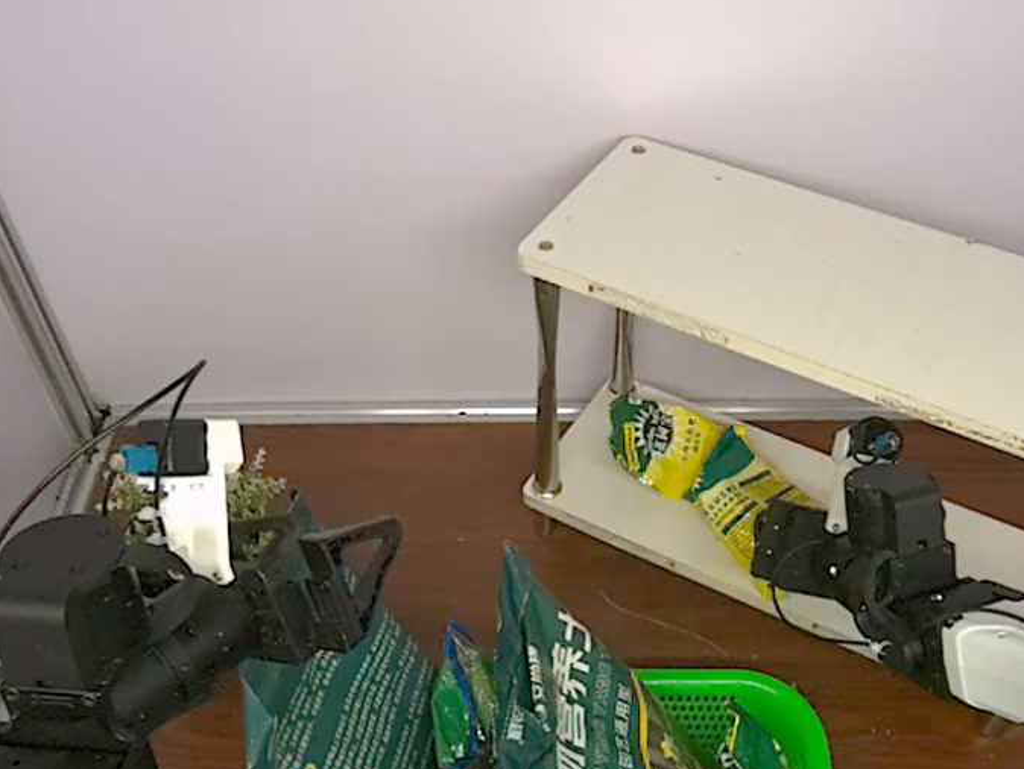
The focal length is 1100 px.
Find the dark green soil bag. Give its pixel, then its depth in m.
(347, 757), 0.726 m
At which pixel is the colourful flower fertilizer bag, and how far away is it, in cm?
(467, 716), 78.2 cm
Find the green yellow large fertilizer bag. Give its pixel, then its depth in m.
(596, 768), 0.726 m
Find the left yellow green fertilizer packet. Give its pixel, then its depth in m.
(684, 453), 1.067 m
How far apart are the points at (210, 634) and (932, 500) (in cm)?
47.2
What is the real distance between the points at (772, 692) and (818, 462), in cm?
29.6
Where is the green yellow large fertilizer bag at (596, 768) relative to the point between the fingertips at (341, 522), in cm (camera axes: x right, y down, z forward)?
16.2, 16.3, 3.1
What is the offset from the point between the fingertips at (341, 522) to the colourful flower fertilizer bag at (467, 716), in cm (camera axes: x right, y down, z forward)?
7.3, 13.9, 8.8
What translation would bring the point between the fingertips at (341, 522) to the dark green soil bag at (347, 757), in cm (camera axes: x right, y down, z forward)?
-0.2, 15.6, 3.2
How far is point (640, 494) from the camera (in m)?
1.061
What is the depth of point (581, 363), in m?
1.191
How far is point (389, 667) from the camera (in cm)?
79.5
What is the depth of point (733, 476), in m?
1.030
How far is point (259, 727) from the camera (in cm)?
61.9
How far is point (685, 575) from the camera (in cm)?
103.3
